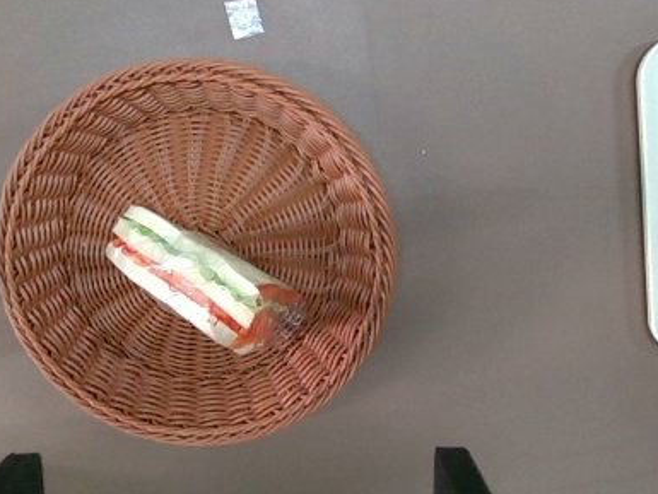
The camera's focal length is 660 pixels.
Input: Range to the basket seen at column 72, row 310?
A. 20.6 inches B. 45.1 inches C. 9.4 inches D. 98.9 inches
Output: A
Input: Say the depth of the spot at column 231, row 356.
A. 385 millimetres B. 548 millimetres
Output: B
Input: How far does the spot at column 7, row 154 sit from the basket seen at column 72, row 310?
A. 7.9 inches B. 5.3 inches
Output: B
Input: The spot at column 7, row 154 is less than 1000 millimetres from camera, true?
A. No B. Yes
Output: B
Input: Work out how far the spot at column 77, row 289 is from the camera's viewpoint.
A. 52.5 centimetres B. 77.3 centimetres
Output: A
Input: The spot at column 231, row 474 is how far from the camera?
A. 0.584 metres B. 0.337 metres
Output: A
